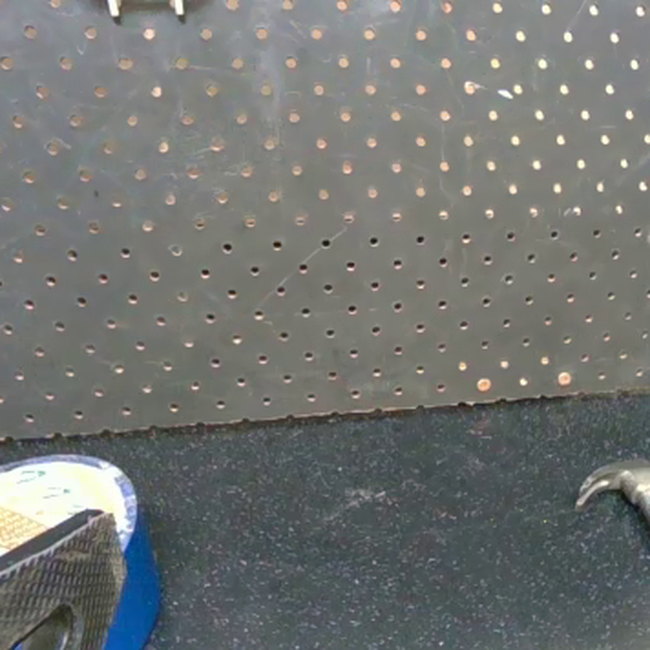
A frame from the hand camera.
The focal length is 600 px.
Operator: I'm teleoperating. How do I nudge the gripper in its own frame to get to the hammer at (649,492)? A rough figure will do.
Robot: The fingertips will meet the hammer at (649,492) after a gripper-frame move of 5 in to the right, 5 in down and 6 in forward.
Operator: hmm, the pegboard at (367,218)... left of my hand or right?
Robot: Relative to the end effector, the pegboard at (367,218) falls on the left.
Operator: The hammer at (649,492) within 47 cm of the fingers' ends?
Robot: Yes
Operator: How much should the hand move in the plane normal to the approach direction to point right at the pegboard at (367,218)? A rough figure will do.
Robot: The in-plane displacement from the gripper axis to the pegboard at (367,218) amounts to 1 in to the left and 1 in down.
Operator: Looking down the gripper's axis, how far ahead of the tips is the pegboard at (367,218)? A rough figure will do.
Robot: The approach-axis offset between the TCP and the pegboard at (367,218) is 9 in.
